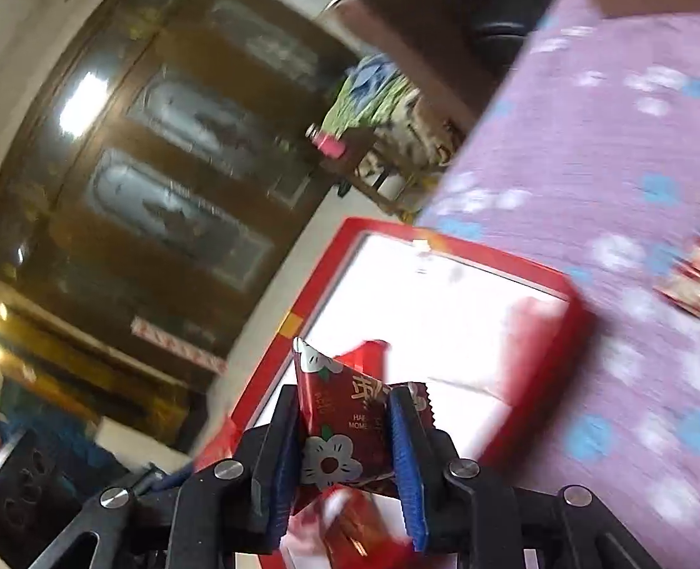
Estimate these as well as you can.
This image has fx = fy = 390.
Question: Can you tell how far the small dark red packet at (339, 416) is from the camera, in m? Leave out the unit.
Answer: 0.102

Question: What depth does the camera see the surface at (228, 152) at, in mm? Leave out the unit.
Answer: 2672

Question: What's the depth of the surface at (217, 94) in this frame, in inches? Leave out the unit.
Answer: 99.3

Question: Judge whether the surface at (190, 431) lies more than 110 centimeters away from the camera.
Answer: yes

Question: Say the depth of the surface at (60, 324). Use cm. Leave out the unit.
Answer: 241.3

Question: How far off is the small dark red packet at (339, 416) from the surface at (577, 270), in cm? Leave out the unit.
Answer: 15.7

